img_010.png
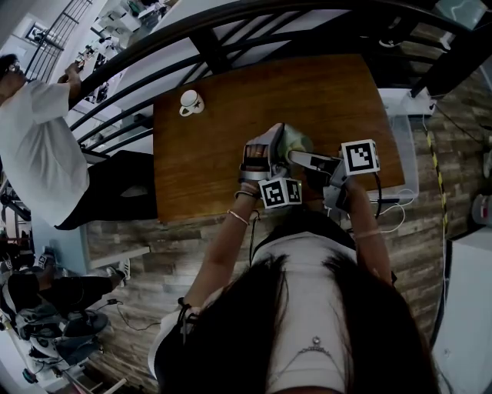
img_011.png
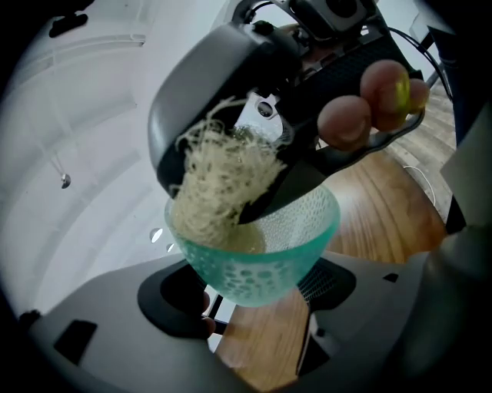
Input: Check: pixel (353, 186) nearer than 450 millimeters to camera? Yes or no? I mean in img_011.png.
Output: Yes.
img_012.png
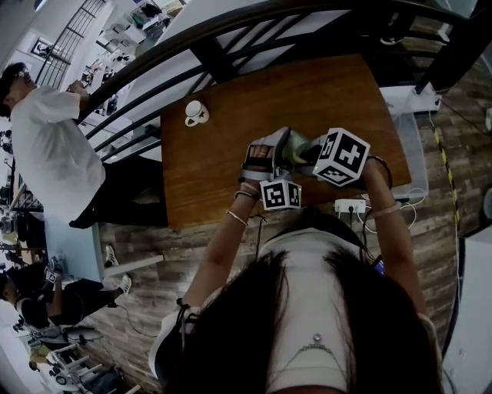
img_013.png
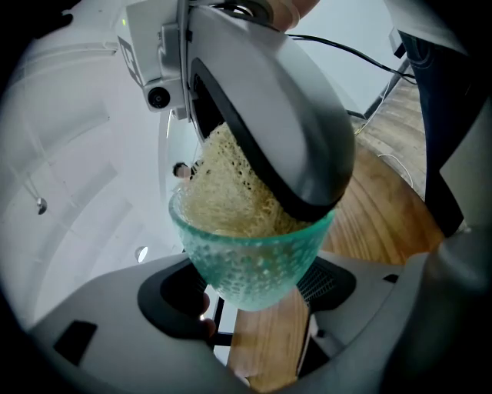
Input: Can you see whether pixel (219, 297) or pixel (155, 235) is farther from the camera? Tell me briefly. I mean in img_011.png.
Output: Pixel (155, 235), I'd say.
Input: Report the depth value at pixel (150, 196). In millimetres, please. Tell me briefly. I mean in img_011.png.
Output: 3226 millimeters.
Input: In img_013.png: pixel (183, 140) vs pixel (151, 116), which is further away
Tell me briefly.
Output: My answer is pixel (183, 140).
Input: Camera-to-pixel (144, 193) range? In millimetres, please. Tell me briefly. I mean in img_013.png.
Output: Maybe 2330 millimeters.
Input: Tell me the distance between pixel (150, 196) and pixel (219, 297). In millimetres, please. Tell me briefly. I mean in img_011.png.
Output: Straight line: 4219 millimeters.
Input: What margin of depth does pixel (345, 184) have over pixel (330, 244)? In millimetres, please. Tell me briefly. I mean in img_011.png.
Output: Something like 62 millimeters.
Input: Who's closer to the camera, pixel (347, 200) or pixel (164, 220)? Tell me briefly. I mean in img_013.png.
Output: Pretty sure it's pixel (347, 200).
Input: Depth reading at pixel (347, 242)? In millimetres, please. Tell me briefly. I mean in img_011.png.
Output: Approximately 199 millimeters.
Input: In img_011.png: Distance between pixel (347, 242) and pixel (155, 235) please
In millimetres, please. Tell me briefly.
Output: I get 4029 millimeters.
